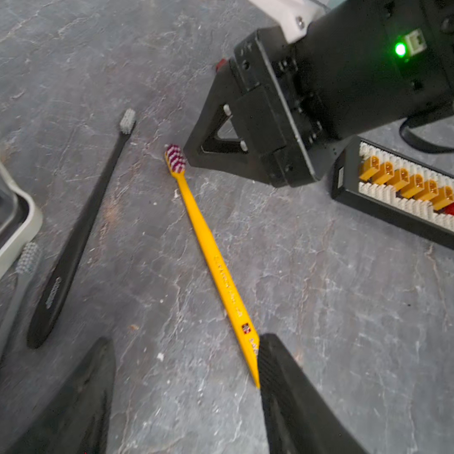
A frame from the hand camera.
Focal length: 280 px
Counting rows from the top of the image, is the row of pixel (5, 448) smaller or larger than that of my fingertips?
larger
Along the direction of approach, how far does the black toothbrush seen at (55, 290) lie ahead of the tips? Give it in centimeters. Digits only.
7.8
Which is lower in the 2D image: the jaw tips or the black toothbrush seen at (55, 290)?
the jaw tips
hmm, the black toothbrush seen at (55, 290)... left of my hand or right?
left
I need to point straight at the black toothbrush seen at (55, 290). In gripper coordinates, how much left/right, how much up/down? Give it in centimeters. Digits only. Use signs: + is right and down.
[-8.6, 5.2]
